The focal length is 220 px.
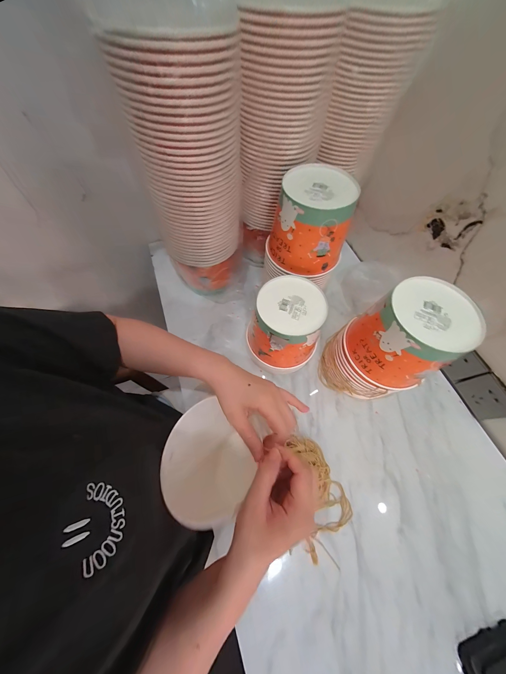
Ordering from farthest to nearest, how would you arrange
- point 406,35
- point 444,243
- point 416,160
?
1. point 416,160
2. point 444,243
3. point 406,35

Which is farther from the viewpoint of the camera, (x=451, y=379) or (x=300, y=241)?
(x=451, y=379)

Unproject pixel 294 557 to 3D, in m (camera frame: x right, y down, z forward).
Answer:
(0.072, 0.380, 0.381)

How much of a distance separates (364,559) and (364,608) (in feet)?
0.201

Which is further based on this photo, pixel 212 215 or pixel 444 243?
pixel 212 215

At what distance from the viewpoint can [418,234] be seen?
0.496 metres

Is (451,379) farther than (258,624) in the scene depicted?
Yes

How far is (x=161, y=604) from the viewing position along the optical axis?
26.6 centimetres

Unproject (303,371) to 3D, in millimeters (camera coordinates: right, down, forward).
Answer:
(121, 81, 523)

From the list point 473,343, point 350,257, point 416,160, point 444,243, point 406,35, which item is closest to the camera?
point 473,343

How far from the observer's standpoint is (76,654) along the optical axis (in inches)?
6.38

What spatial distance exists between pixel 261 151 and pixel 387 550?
0.756m

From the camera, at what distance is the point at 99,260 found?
0.726 m

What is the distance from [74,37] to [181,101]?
117 mm

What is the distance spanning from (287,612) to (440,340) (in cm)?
48.3

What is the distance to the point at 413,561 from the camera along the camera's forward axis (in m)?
0.385

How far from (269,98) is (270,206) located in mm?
168

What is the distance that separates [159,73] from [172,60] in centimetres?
1.8

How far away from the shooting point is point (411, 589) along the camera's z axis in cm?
37.2

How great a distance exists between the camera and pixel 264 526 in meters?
0.222

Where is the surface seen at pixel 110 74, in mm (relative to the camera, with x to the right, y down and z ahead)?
(-185, -342, 288)

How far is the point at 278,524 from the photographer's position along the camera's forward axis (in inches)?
8.60

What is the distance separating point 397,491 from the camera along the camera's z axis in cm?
43.1
